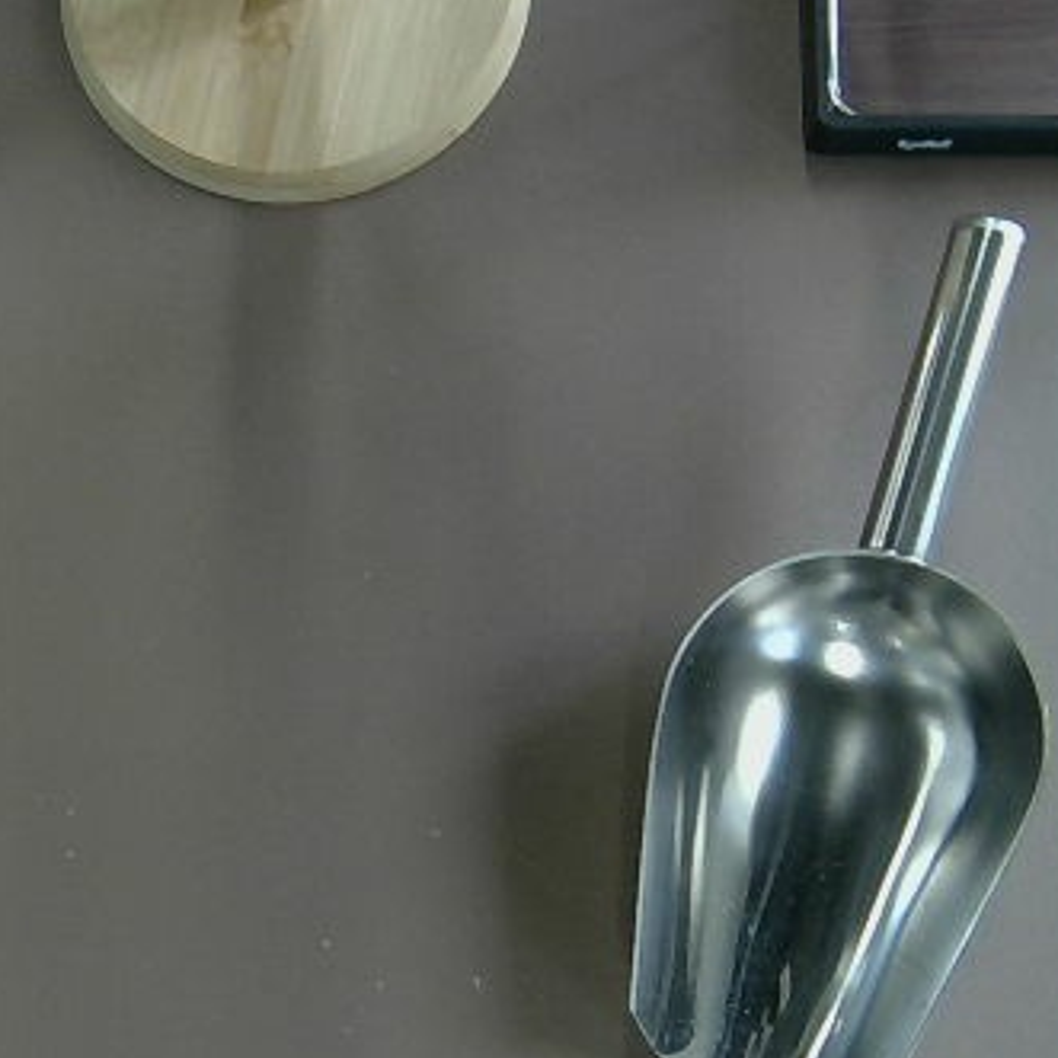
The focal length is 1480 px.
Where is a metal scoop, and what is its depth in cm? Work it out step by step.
Location: (845, 752)
Endpoints: (706, 615), (1038, 698)
Size in pixels = sqrt((1038 - 706)^2 + (698 - 615)^2) = 342 px
Physical size: about 8.5 cm
Distance = focal length * physical size / size in pixels = 1480 * 8.5 / 342 = 36.8 cm
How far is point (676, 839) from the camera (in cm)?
39.0
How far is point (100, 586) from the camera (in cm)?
44.2
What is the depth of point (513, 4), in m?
0.463
